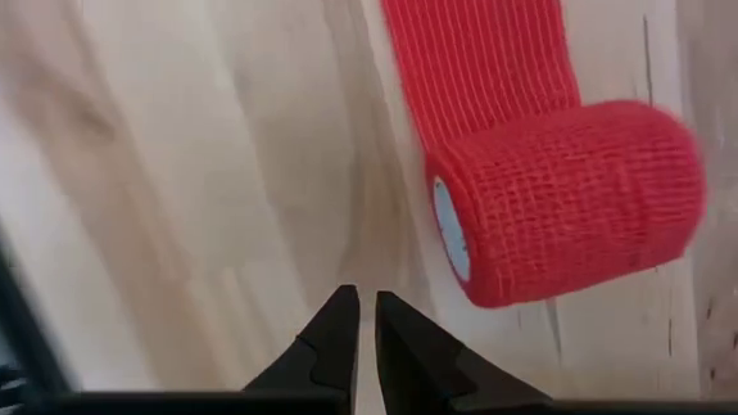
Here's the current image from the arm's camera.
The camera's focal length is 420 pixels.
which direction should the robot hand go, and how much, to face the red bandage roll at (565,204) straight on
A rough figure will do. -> 4 cm to the right, 3 cm up
